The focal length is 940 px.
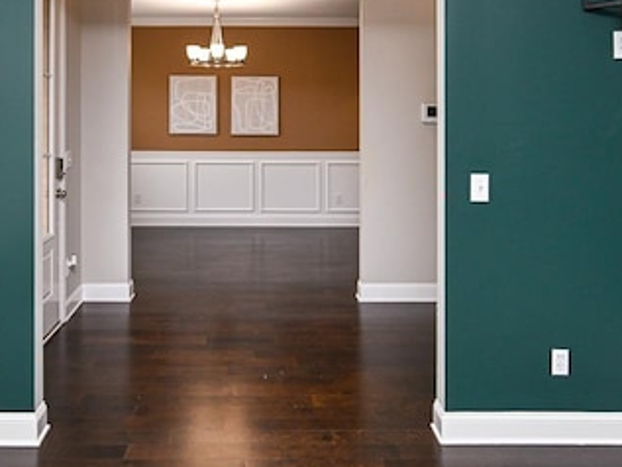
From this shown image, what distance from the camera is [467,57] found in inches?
150

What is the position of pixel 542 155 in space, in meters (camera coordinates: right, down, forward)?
(0.92, -0.31, 3.86)

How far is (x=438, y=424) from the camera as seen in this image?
3974 mm

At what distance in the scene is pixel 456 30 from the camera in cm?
381

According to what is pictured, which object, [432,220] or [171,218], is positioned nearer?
[432,220]

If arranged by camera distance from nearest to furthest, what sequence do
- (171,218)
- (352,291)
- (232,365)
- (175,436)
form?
(175,436) < (232,365) < (352,291) < (171,218)

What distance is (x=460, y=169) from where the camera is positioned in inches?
151

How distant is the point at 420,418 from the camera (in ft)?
13.7

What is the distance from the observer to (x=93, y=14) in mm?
6786

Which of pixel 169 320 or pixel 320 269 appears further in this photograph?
pixel 320 269

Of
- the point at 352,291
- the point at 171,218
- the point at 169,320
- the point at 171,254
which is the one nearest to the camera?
the point at 169,320

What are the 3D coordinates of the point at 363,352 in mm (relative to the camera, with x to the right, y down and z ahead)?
(298, 681, 5444)

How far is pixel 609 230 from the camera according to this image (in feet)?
12.8

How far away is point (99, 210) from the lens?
686 centimetres

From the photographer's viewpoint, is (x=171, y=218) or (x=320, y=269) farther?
(x=171, y=218)

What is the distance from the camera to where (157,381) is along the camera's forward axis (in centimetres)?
471

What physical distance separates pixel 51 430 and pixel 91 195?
3179mm

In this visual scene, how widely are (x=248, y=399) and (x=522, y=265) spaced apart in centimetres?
143

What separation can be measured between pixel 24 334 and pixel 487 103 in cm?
209

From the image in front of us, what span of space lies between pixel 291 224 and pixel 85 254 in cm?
560

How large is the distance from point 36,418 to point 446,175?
76.3 inches

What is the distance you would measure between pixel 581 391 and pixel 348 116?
883cm

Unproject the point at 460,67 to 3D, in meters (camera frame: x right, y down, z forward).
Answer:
(0.59, -0.66, 3.81)
